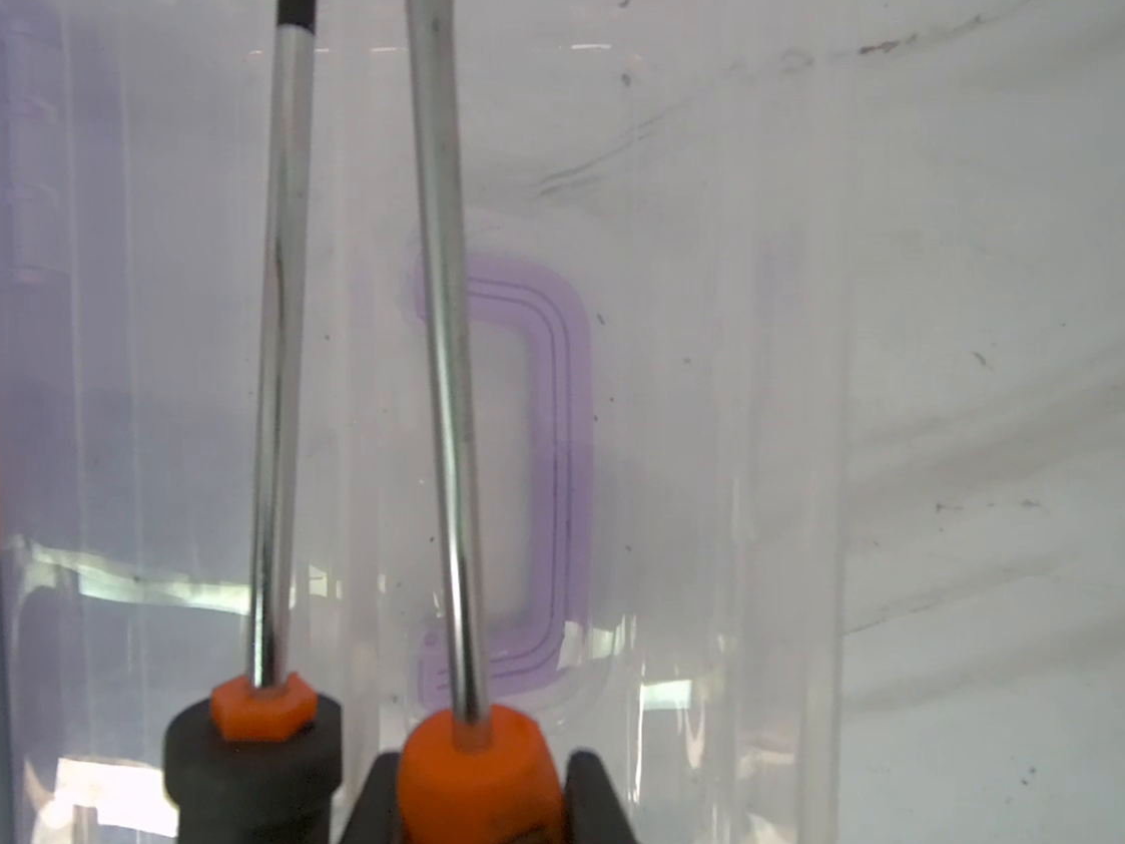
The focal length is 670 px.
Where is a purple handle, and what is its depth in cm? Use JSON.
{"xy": [521, 294], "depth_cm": 21.0}
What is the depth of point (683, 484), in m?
0.213
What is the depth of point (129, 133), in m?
0.207
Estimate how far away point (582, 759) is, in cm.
9.2
